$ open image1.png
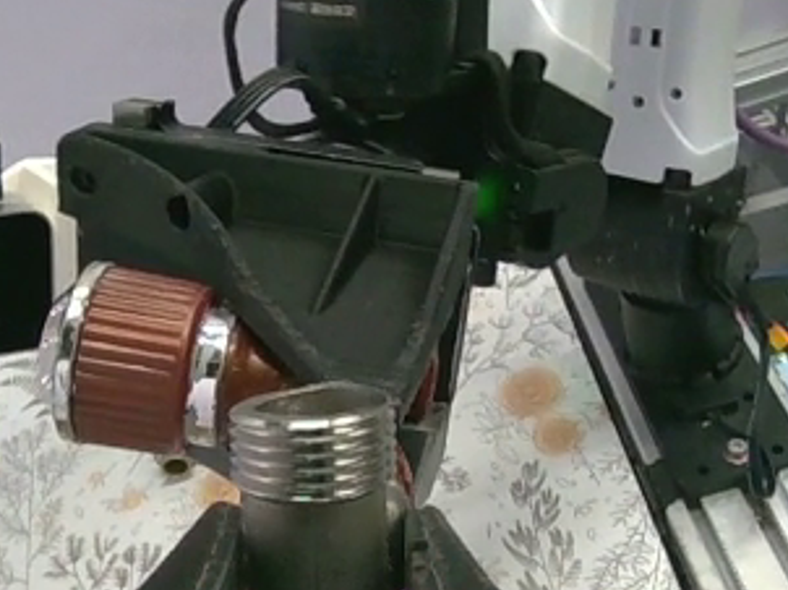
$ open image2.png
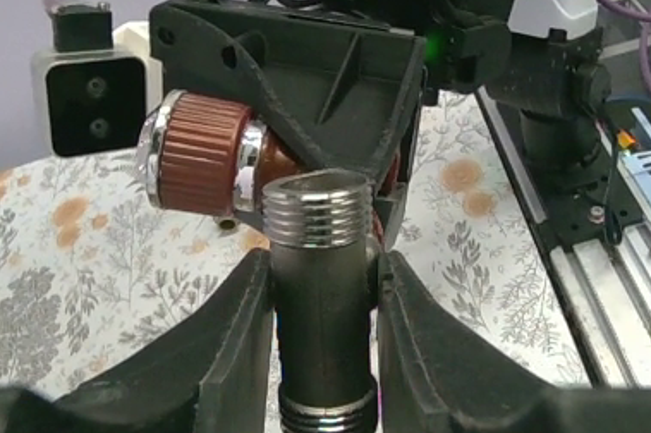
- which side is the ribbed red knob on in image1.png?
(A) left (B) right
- A
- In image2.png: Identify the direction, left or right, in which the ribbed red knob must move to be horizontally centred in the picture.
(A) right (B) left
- A
